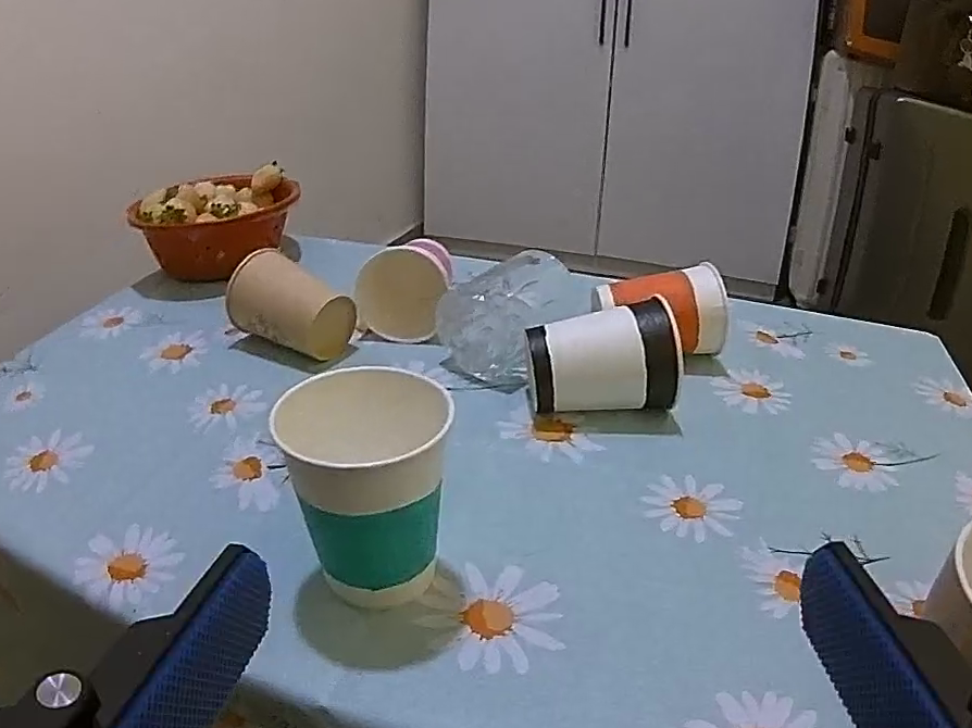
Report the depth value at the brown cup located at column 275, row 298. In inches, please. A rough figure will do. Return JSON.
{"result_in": 18}
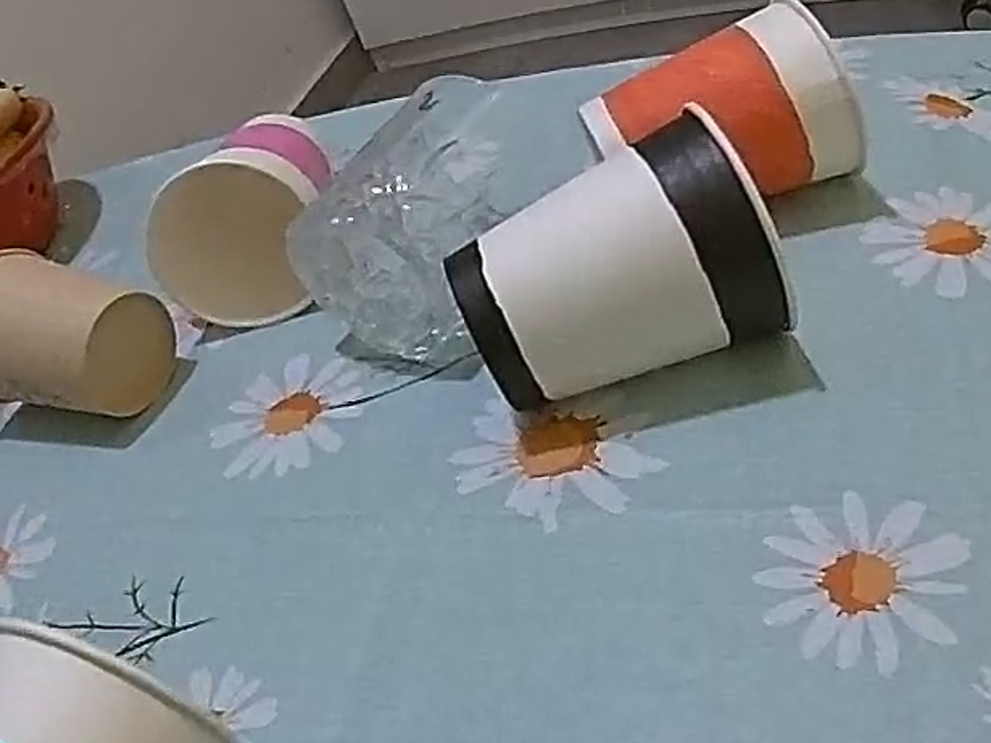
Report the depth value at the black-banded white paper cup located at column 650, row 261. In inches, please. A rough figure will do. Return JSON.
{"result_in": 10}
